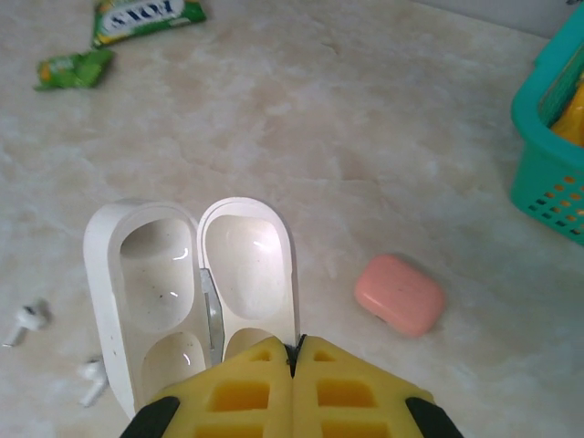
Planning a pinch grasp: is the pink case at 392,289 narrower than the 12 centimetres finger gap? yes
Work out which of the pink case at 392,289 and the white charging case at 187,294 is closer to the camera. the white charging case
